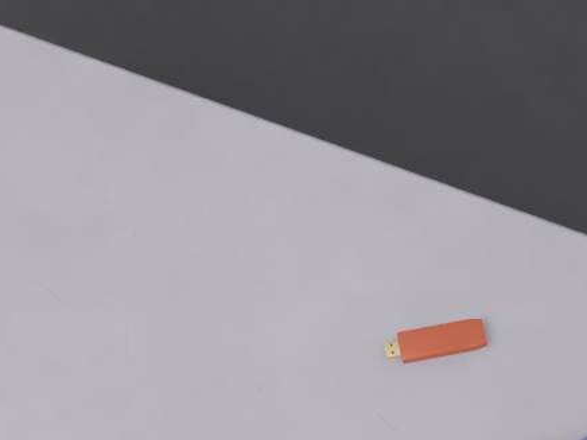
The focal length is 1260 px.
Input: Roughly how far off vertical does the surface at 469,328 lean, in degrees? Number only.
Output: 88
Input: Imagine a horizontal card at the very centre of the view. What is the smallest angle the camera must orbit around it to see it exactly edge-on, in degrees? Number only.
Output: 68
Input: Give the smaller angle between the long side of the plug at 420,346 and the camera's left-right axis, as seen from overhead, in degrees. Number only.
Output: 10
